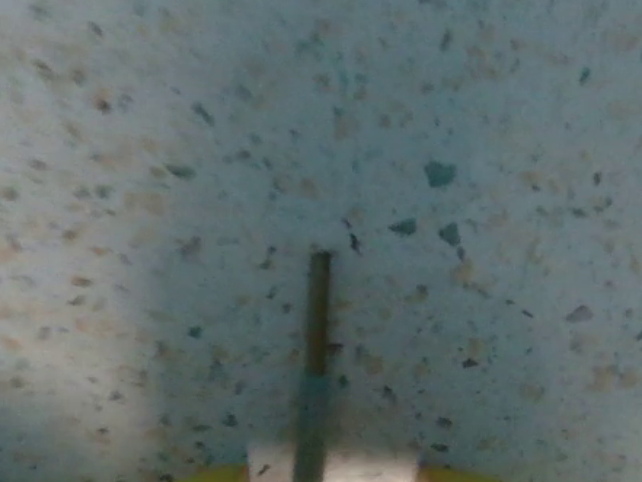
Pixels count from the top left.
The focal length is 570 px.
Input: So how far away from us is the point at x=144, y=235 in this picture, in centimeters? Just the number.
Output: 8.7
Input: What's the 3D distance the point at x=53, y=475 to the point at x=144, y=235, in centimeters? Just the number.
Output: 4.6
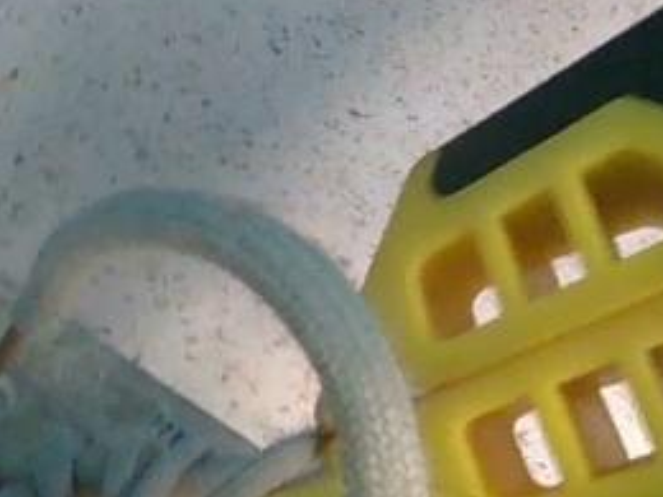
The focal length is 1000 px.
Input: So how far away from us is the point at x=455, y=159 in this picture, in centimeters? Just the number.
Output: 11.3
Input: What's the 3D distance the point at x=470, y=146 to the point at x=447, y=307, in centimeters? Just the number.
Output: 2.0
